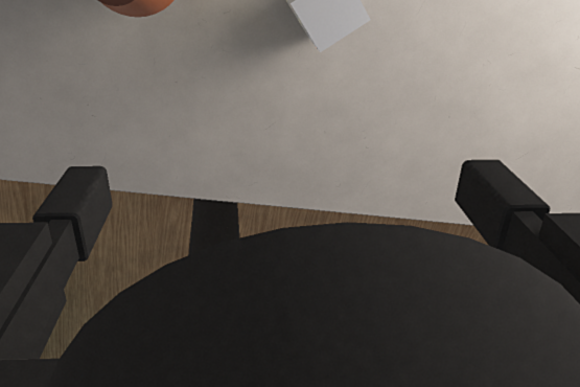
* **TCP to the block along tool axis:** 10 in
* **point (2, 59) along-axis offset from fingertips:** 11 in
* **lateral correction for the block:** Right
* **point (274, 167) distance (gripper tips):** 13 in
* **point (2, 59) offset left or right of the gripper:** 9 in left
